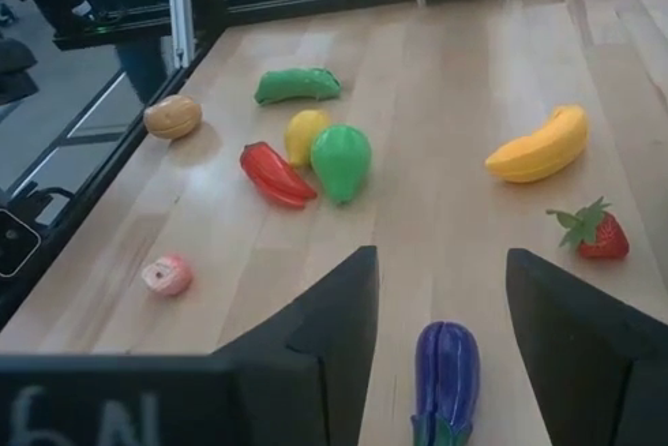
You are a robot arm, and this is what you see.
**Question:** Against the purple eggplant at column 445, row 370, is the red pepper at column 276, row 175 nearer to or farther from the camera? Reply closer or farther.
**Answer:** farther

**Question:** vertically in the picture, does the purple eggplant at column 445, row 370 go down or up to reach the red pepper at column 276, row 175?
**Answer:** up

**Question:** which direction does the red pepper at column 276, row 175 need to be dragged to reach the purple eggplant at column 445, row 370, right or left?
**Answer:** right

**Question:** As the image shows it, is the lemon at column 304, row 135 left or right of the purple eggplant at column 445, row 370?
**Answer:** left

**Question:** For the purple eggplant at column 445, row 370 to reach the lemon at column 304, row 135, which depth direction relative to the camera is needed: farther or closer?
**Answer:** farther

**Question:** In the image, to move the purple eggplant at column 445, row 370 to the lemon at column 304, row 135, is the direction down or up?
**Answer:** up

